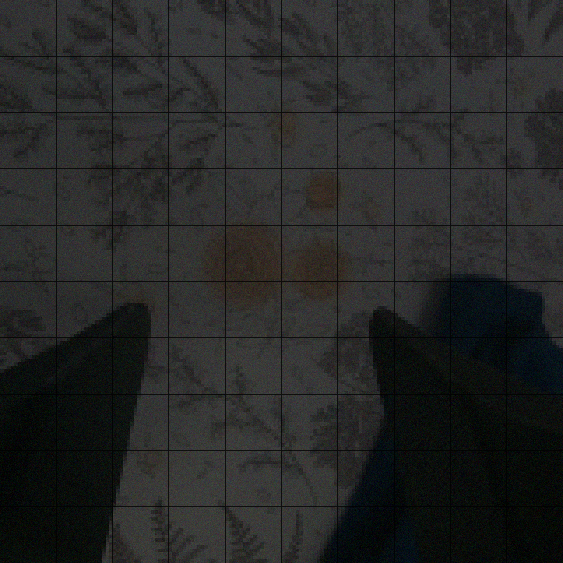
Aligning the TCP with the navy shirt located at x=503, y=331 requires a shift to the right.
